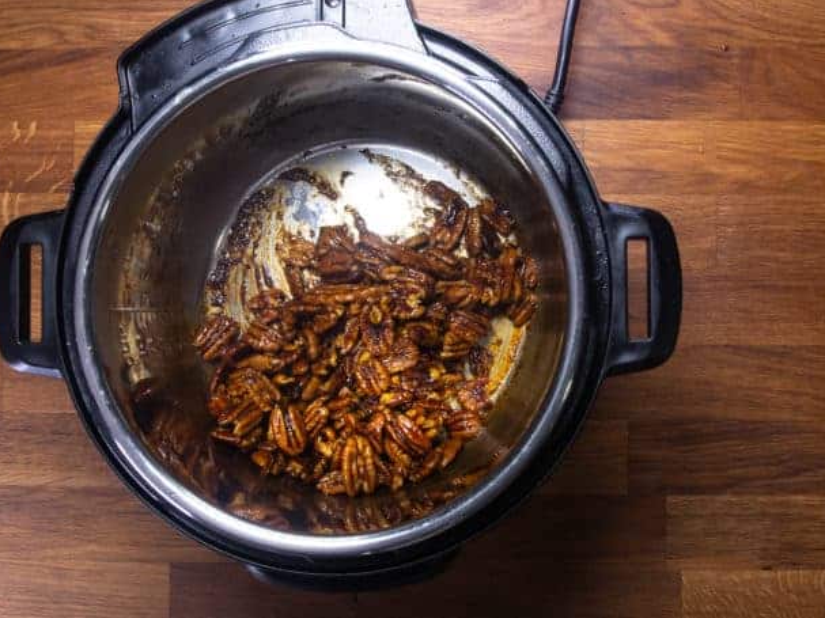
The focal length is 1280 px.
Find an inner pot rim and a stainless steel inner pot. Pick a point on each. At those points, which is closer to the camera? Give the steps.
Inner pot rim: at (218, 516), depth ≈ 57.5 cm
Stainless steel inner pot: at (185, 245), depth ≈ 68.0 cm
Compare the depths: 57.5 < 68.0
Closer: inner pot rim
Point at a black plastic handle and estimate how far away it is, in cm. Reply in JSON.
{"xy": [657, 288], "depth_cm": 60.5}
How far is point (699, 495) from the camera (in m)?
0.714
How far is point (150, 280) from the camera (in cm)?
65.4
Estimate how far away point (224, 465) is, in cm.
65.4
